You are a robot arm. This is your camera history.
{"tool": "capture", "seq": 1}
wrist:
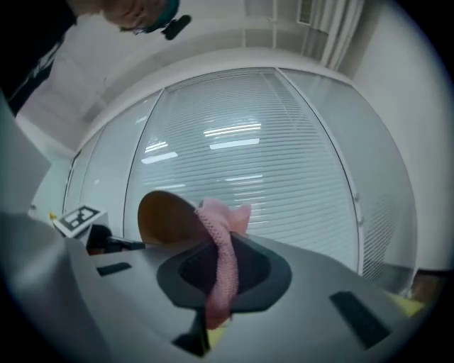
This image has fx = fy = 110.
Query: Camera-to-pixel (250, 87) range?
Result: About 56.3 cm.
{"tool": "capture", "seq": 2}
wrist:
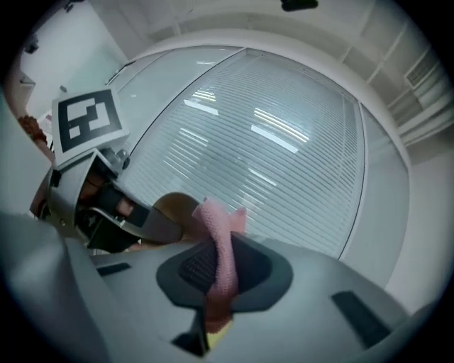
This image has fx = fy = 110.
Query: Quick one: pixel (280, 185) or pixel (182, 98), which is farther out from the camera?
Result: Pixel (182, 98).
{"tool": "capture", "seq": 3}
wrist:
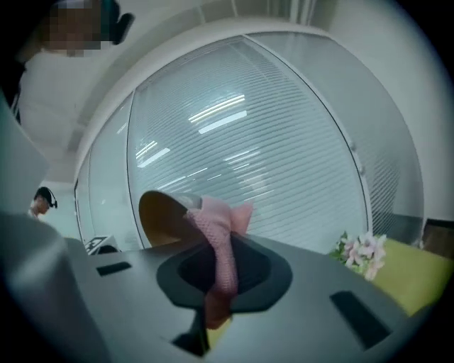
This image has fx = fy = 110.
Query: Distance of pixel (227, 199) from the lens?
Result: About 37.8 cm.
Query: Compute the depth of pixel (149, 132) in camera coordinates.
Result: About 48.5 cm.
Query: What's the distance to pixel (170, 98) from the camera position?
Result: About 48.0 cm.
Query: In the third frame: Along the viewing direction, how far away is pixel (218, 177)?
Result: About 38.9 cm.
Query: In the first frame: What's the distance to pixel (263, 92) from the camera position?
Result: About 53.1 cm.
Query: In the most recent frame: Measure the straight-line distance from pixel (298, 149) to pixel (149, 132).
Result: About 71.0 cm.
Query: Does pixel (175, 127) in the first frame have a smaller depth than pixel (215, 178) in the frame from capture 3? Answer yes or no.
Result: No.
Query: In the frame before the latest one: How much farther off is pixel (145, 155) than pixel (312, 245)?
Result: About 13.2 cm.
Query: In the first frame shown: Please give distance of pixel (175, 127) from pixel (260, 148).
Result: About 47.2 cm.
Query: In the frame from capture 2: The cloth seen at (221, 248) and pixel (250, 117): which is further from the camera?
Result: Pixel (250, 117).
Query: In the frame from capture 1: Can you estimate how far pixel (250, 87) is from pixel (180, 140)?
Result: About 56.8 cm.
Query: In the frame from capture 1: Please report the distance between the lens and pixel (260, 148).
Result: About 41.7 cm.
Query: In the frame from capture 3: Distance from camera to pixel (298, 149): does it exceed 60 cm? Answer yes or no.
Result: No.
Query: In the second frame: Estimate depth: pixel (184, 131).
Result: About 42.5 cm.
